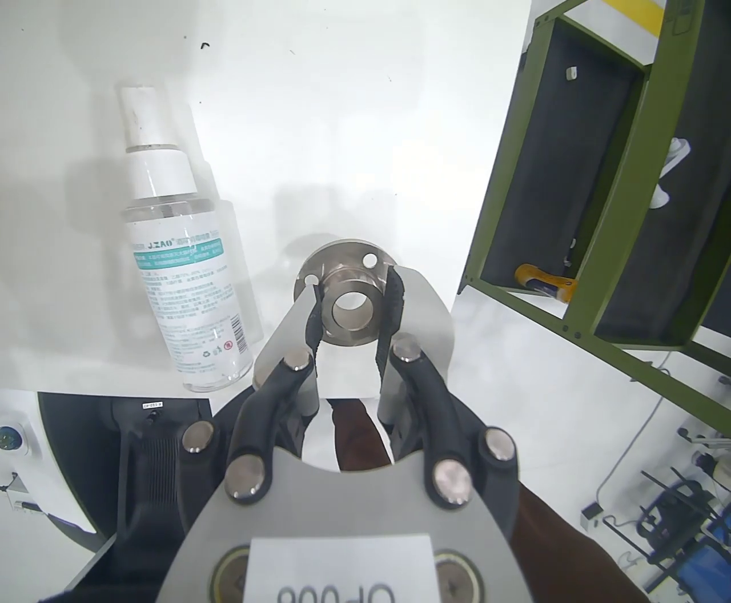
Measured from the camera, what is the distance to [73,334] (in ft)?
0.520

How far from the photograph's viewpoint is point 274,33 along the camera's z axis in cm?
12.4

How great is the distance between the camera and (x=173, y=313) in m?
0.132

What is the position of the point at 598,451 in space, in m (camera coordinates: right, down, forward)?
(1.508, 0.974, 1.516)

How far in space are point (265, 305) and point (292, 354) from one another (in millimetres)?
93

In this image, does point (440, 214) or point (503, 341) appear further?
point (503, 341)

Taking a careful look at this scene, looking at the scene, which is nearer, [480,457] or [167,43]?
[480,457]

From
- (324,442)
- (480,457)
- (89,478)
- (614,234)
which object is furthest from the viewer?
(324,442)

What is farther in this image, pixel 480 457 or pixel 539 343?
pixel 539 343

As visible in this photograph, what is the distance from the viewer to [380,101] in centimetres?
14.1

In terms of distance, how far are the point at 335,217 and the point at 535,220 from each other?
79.3 centimetres

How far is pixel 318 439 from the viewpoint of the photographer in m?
1.044

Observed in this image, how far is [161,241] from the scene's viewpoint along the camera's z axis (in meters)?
0.121

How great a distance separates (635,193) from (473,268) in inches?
16.45

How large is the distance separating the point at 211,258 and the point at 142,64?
9.8 centimetres

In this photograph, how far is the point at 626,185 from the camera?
1.304 feet

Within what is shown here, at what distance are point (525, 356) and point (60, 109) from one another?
137.2cm

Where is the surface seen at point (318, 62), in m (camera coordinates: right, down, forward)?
(-0.016, -0.115, 0.131)

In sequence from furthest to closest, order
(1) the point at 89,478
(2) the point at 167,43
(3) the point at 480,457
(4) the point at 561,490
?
(4) the point at 561,490, (1) the point at 89,478, (2) the point at 167,43, (3) the point at 480,457

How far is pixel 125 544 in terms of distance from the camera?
0.520 m

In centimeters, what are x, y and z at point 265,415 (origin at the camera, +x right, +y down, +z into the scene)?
(-2.3, 3.2, 7.1)

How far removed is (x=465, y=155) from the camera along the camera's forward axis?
6.20 inches

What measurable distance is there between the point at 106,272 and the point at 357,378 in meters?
0.171
